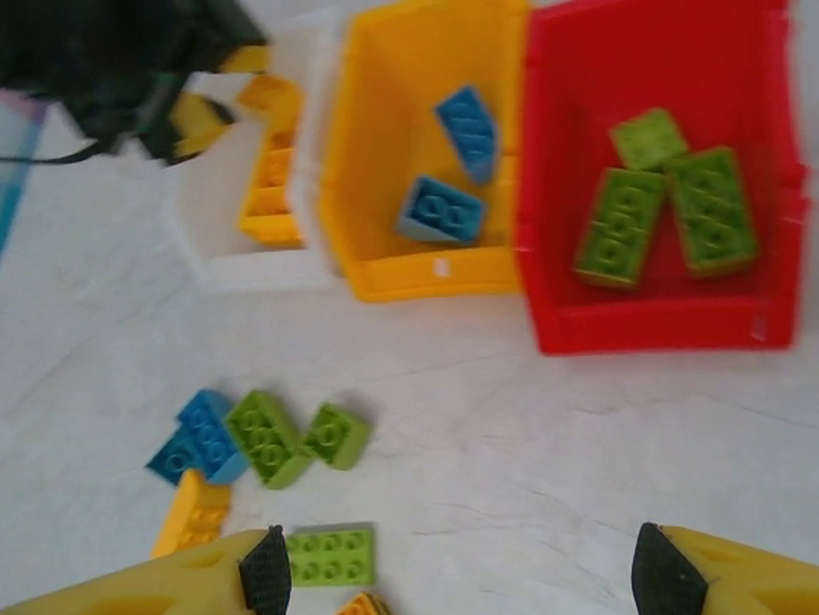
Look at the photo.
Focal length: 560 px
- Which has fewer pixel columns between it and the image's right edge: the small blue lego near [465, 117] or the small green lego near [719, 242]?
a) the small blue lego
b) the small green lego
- b
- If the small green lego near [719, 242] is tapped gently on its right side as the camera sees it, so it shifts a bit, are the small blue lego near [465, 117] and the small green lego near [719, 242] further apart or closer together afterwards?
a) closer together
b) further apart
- a
